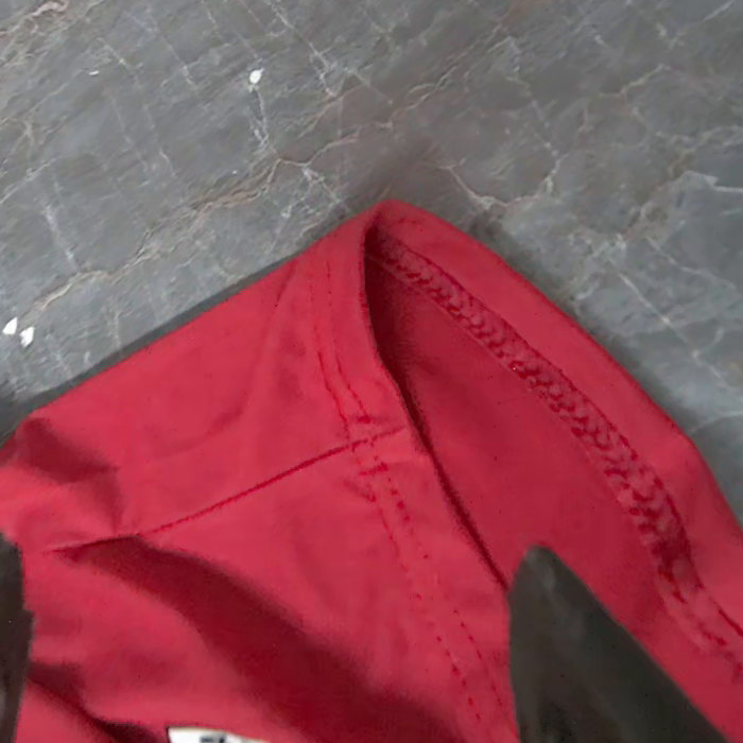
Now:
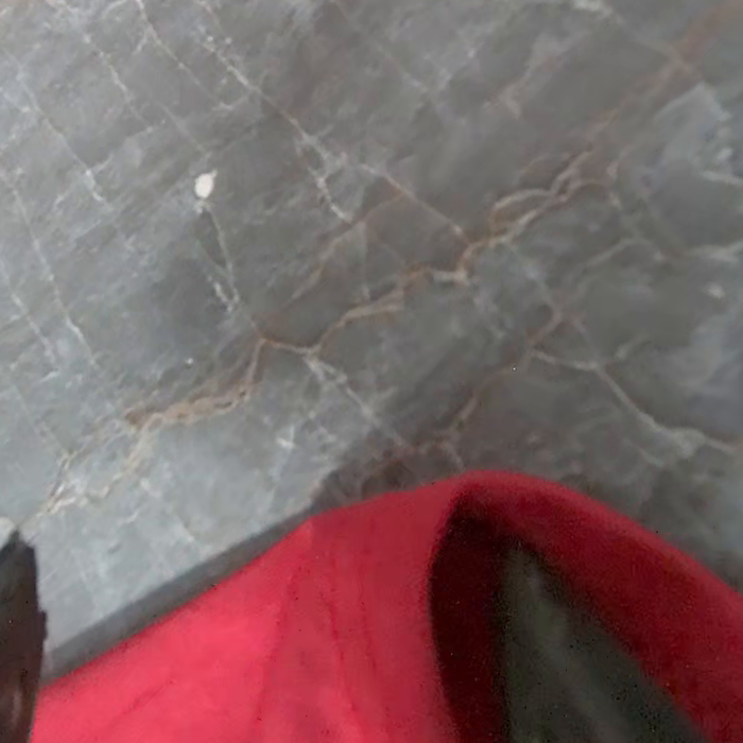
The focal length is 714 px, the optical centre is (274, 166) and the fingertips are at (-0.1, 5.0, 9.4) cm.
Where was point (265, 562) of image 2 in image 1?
[268, 280]
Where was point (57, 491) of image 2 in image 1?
[140, 251]
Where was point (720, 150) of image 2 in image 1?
[514, 67]
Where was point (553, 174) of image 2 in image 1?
[439, 76]
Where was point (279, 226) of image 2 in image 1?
[295, 99]
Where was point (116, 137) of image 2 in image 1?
[204, 48]
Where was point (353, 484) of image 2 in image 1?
[321, 234]
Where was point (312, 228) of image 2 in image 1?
[314, 100]
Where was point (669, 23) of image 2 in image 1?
[498, 7]
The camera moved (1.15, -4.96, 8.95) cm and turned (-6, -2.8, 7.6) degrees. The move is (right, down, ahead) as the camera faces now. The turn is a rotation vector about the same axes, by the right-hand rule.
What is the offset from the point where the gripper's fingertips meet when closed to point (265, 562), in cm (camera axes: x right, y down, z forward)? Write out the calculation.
Same point in image 1: (268, 280)
Lens distortion: small
With the camera's turn undone = (268, 280) rotated by (6, 2.8, -7.6) degrees = (313, 202)
Shift in y = 202 - 562 = -360 px
Pixels from centre = 202 - 166 = 36 px
Depth = (focal length * move down - pixels from centre * move ahead) / shift = (714 * (-4.96) - 36 * 8.95) / (-360) = (-3541.44 - 322.2) / (-360) = -3863.64 / (-360) = 10.7 cm
Right of the camera: about -0.1 cm
Down from the camera: about 5.5 cm
From the fingertips = (right, down, depth) - fingertips = (-0.1, 5.5, 10.7) - (-0.1, 5.0, 9.4) = (0.0, 0.5, 1.3) cm
If I closed now, would that point be between the fingertips? maybe
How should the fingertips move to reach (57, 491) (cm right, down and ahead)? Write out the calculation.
Same point in image 1: (140, 251)
Lens distortion: small
With the camera's turn undone = (140, 251) rotated by (6, 2.8, -7.6) degrees = (184, 190)
Shift in y = 190 - 491 = -301 px
Pixels from centre = 190 - 166 = 24 px
Depth = (focal length * move down - pixels from centre * move ahead) / shift = (714 * (-4.96) - 24 * 8.95) / (-301) = (-3541.44 - 214.8) / (-301) = -3756.24 / (-301) = 12.5 cm
Right of the camera: about -3.8 cm
Down from the camera: about 5.3 cm
From the fingertips = (right, down, depth) - fingertips = (-3.8, 5.3, 12.5) - (-0.1, 5.0, 9.4) = (-3.7, 0.3, 3.1) cm
If I closed now, would that point be between the fingertips? no
